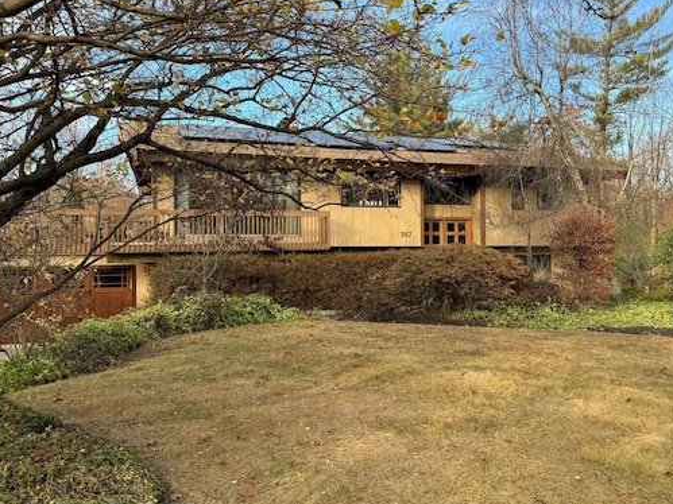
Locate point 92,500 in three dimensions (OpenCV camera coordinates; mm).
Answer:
(-1448, 1478, 3288)

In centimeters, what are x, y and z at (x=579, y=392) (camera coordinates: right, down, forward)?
(270, 156, 592)

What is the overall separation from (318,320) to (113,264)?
6171 mm

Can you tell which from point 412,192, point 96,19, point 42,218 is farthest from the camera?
point 412,192

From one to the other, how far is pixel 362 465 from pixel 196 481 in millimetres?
1233

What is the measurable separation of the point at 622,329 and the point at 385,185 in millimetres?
7937

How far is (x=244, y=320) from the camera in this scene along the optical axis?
12.4 meters

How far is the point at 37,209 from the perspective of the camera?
481 centimetres

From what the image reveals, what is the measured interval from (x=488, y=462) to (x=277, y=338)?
627 cm

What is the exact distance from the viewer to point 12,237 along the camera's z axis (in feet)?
22.2

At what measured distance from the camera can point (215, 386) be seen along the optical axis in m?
6.82

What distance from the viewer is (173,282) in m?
13.3

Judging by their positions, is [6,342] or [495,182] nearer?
[6,342]

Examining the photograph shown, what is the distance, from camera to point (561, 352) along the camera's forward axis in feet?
26.3

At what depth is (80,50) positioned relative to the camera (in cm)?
363

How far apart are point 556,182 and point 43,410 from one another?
14.9 meters

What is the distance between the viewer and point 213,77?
12.4ft

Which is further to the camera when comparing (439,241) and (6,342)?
(439,241)

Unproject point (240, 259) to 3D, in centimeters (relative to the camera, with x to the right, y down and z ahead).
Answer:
(-247, 19, 1411)

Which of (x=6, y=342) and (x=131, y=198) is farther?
(x=6, y=342)

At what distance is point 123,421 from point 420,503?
3302mm

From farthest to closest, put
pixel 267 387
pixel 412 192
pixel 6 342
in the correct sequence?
pixel 412 192, pixel 6 342, pixel 267 387

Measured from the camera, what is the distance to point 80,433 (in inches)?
187
